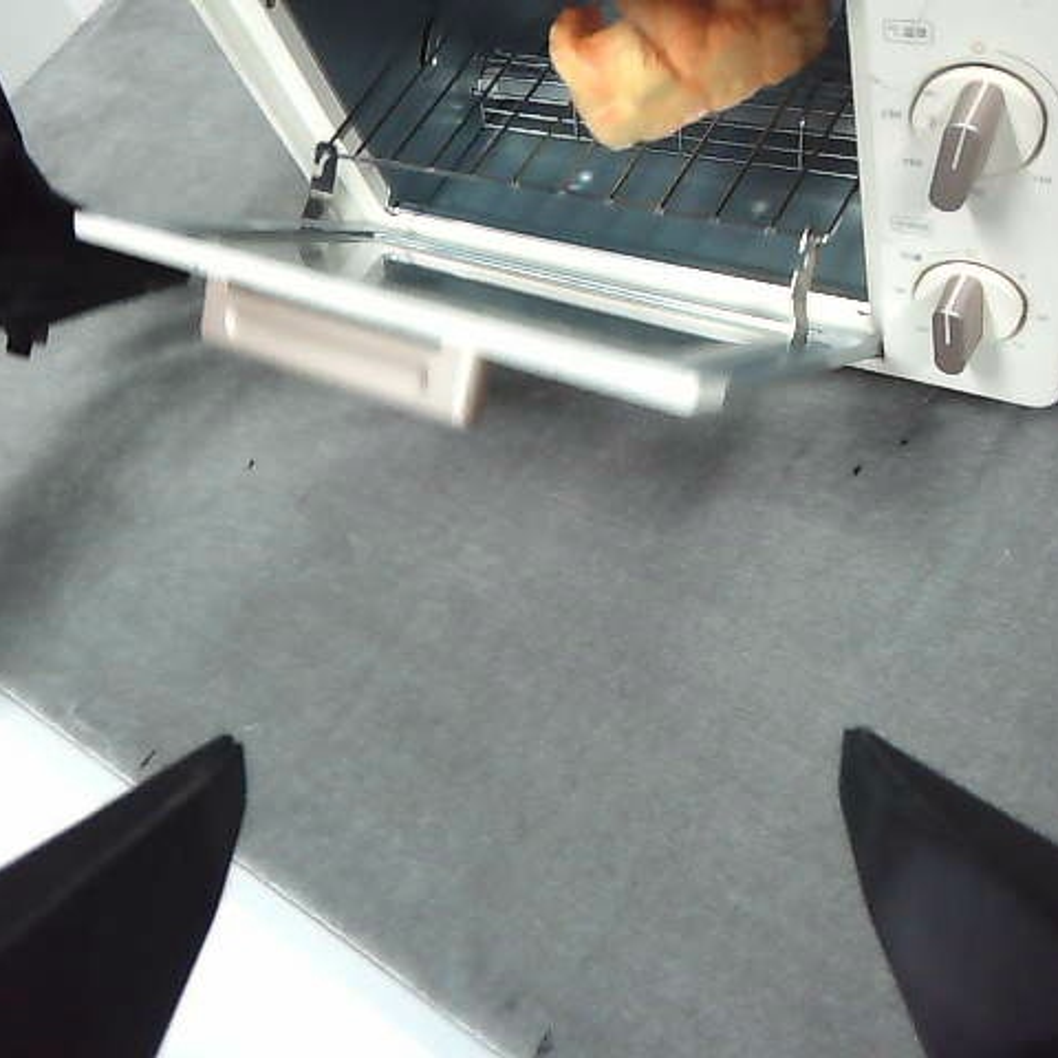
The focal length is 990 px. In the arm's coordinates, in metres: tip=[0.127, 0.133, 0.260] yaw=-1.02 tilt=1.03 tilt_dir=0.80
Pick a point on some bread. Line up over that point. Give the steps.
Bread: pixel (688, 54)
Going straight down, the gripper lands at: (824, 1042)
Gap right in the picture ≈ 0.020 m (measured parallel to the ground, though from here the point appears left of the landing spot)
Gap up in the picture ≈ 0.255 m
Picture right, in the arm's axes = (cos(yaw), sin(yaw)) = (cos(-1.02), sin(-1.02)) = (0.523, -0.852)
Picture up, in the arm's axes = (-sin(yaw), cos(yaw)) = (0.852, 0.523)
Move = gap right · picture right + gap up · picture up = 0.020 · (0.523, -0.852) + 0.255 · (0.852, 0.523) = (0.228, 0.116) m
Target = tip + move = (0.127, 0.133) + (0.228, 0.116) = (0.355, 0.249) m
Distance to move = √(0.228² + 0.116²) = 0.256 m
Lined up before moving (within 0.02 m)? 0.256 ≥ 0.02, so no
